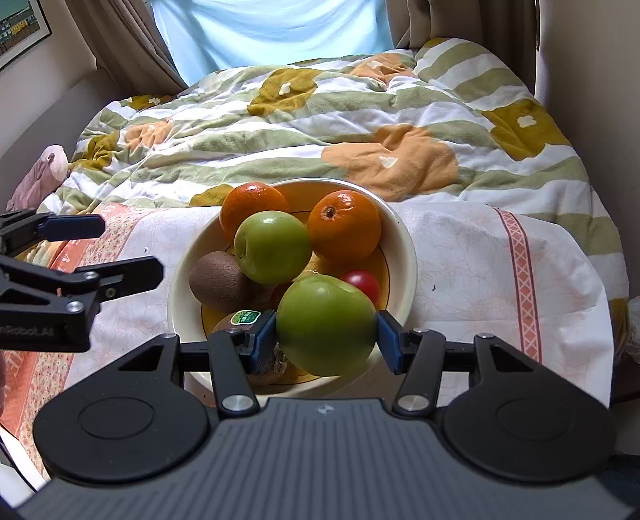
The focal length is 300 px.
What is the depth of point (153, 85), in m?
1.272
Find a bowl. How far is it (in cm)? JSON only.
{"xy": [394, 264], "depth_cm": 21.9}
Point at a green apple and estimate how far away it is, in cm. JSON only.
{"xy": [272, 244], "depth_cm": 19.3}
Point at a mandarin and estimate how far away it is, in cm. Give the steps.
Pixel: (343, 224)
Opposite edges: (335, 192), (354, 261)
Apparent span = sqrt((354 - 335)^2 + (261 - 192)^2) = 72 px
Real span: about 5.5 cm
Depth = focal length * real span / apparent span = 300 * 5.5 / 72 = 22.9 cm
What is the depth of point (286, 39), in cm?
117.5
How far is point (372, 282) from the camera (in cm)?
20.1
